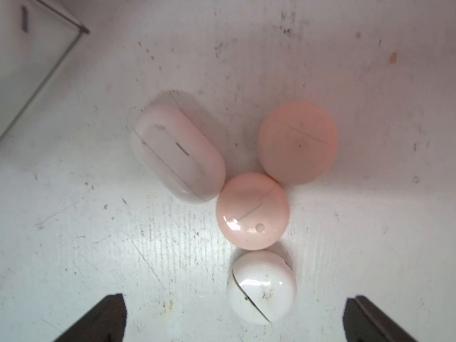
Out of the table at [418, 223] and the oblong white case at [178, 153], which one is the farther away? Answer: table
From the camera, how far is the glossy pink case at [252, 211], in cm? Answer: 14.5
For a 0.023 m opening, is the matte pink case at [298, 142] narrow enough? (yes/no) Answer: No
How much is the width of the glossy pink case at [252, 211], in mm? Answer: 48
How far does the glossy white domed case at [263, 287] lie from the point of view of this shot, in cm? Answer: 15.5
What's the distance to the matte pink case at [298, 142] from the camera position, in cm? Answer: 13.6
